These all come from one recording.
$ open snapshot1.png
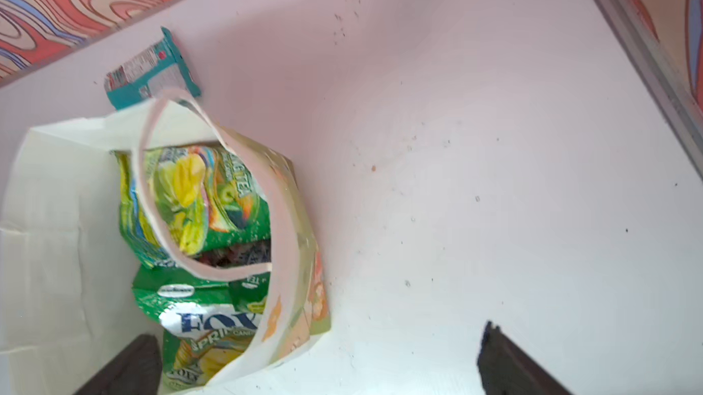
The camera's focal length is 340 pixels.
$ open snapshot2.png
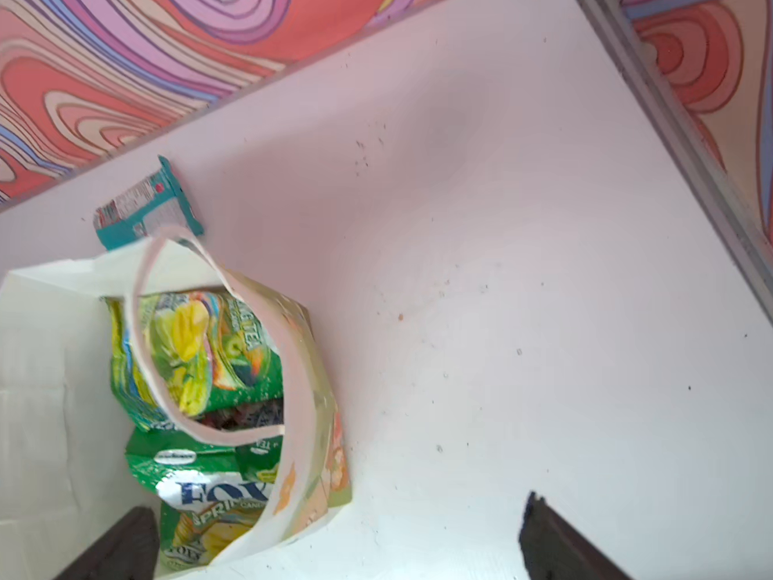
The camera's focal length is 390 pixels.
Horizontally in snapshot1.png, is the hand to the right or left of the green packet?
Right
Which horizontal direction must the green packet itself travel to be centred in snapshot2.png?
Right
